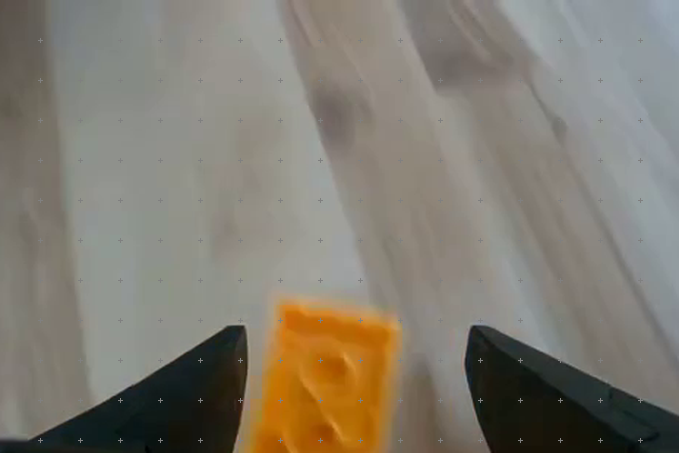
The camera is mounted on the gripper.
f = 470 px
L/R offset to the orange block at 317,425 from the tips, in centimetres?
1.0 centimeters left.
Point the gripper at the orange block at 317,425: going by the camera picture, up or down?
Down.
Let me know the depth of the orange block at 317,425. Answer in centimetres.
10.3 centimeters.
